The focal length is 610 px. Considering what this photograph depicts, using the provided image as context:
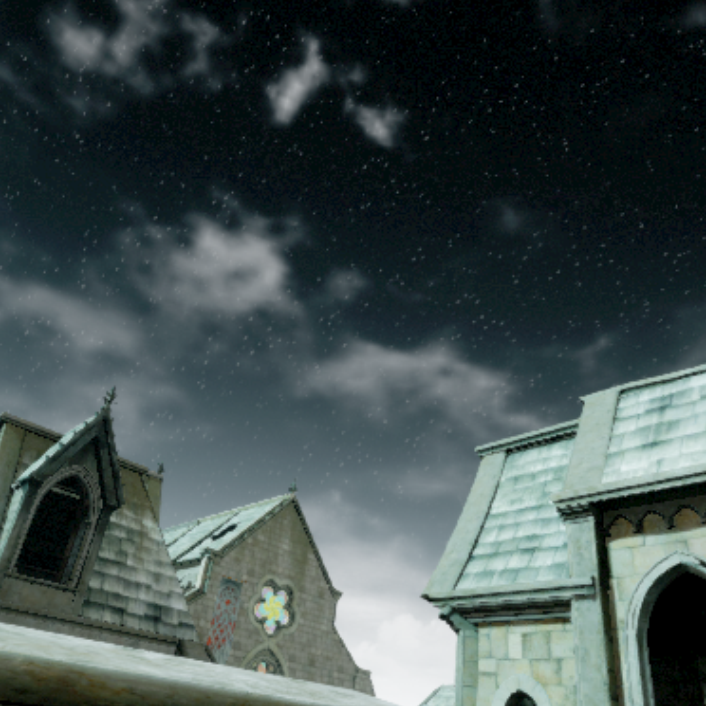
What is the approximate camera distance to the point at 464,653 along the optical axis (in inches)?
455

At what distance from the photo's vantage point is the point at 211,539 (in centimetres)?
4438

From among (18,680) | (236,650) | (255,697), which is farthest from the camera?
(236,650)

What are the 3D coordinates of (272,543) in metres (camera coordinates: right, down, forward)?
(-5.69, 13.87, 42.28)

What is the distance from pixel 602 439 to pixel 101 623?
15326 millimetres

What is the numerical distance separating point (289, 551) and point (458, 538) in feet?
105

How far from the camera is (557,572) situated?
10986 mm

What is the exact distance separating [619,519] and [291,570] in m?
35.5

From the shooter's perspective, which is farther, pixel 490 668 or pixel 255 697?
pixel 490 668

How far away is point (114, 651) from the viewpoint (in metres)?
1.73

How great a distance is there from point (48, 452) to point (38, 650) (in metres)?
21.0

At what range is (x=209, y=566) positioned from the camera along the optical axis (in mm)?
38316

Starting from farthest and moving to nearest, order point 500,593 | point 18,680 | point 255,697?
point 500,593
point 255,697
point 18,680

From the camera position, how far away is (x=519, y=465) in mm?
14962

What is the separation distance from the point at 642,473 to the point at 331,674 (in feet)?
126

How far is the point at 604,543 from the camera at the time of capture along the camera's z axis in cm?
1090

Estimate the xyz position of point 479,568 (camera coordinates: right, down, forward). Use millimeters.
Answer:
(2690, 4645, 12450)

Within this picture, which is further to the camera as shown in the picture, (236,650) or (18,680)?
(236,650)

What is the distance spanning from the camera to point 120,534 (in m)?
20.7

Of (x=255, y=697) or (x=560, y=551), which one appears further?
(x=560, y=551)

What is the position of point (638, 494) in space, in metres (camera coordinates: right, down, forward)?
(4.98, 2.52, 10.27)

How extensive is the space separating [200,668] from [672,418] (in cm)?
1148

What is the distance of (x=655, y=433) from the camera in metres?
11.2
